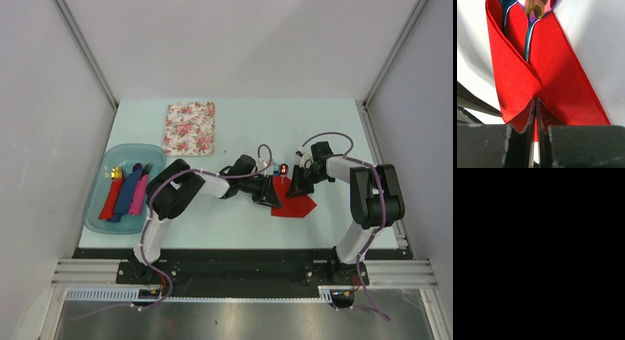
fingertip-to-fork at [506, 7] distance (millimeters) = 89
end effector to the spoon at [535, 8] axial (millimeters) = 11
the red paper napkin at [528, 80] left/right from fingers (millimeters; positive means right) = -5
